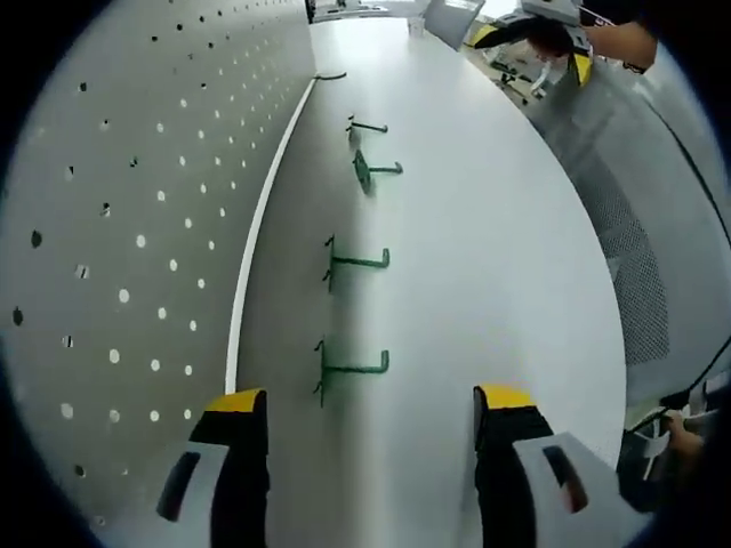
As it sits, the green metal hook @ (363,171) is 1.7 centimeters tall.
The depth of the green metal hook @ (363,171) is 19.6 centimeters.
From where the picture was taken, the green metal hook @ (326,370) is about 14.7 centimeters away.
